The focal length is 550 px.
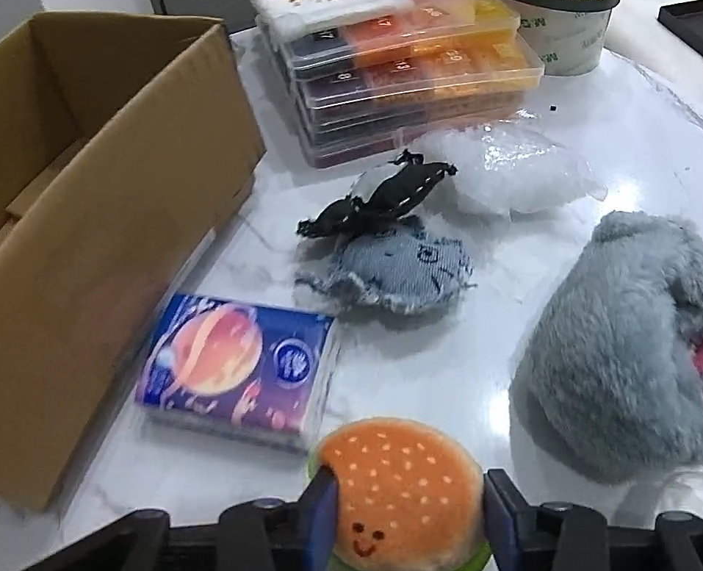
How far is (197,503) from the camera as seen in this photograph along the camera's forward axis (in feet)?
0.631

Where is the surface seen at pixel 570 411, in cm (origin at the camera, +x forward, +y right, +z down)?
(16.2, 7.0, 4.0)

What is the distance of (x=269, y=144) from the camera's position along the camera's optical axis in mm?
306

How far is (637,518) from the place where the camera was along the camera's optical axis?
170 mm

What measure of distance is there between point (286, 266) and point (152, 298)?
0.216 feet

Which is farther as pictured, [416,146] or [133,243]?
[416,146]

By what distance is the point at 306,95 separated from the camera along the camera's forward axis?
0.858 ft

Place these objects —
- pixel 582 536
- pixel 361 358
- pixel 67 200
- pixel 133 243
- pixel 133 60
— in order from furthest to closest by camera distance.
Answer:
pixel 133 60
pixel 361 358
pixel 133 243
pixel 67 200
pixel 582 536

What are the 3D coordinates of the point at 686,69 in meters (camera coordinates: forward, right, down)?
(0.747, 0.547, -0.387)

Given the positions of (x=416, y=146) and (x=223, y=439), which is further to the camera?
(x=416, y=146)

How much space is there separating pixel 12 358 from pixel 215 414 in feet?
0.252

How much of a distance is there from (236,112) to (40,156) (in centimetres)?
16.2

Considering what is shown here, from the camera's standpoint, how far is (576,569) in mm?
70

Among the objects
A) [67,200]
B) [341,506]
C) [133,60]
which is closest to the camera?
[341,506]

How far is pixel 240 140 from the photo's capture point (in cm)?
23.5

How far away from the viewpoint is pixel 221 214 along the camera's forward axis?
24.0 centimetres

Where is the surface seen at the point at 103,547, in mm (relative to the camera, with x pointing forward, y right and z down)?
(82, -46, 44)

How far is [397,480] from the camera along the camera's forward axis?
0.445 feet

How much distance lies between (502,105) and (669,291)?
0.542ft

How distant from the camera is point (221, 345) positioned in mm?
204

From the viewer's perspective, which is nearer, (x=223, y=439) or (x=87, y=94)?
(x=223, y=439)

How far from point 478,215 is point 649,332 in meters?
0.126

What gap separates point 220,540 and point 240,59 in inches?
14.02
